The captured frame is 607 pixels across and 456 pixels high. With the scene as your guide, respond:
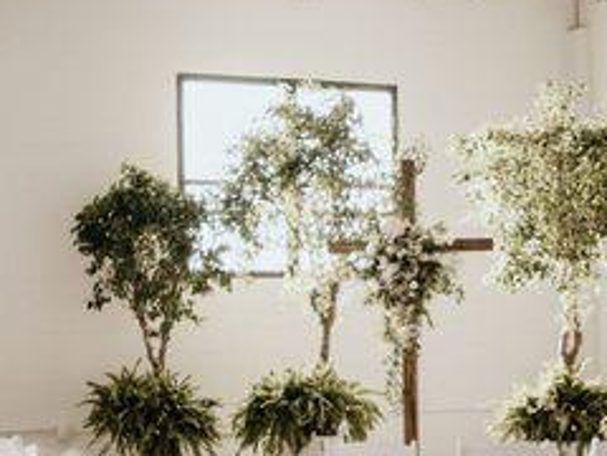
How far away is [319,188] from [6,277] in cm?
269

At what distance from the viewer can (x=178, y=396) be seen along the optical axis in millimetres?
11673

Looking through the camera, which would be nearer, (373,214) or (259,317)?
(373,214)

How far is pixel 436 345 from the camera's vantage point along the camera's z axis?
13.9 meters

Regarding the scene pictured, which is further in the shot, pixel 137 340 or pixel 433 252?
pixel 137 340

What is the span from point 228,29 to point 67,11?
1371 millimetres

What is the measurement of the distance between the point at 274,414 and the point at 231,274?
1.75 metres

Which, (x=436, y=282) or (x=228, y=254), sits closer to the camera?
(x=436, y=282)

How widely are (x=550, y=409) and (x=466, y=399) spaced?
15.7ft

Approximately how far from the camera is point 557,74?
575 inches

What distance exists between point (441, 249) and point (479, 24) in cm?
529

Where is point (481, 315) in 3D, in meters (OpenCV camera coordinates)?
(1.64, 0.80, 14.19)

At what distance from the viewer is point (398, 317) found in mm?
9418

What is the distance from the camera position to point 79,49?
1281cm

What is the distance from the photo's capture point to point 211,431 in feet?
38.1

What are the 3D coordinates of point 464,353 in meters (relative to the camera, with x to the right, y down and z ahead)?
(1.46, 1.14, 14.08)

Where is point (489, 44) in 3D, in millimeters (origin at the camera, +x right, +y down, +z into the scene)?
(1719, -1697, 14358)

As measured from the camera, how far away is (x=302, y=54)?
1356 centimetres

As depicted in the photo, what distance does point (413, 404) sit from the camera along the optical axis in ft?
31.2

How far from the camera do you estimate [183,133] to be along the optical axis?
13.1m

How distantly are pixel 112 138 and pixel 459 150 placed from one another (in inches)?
150
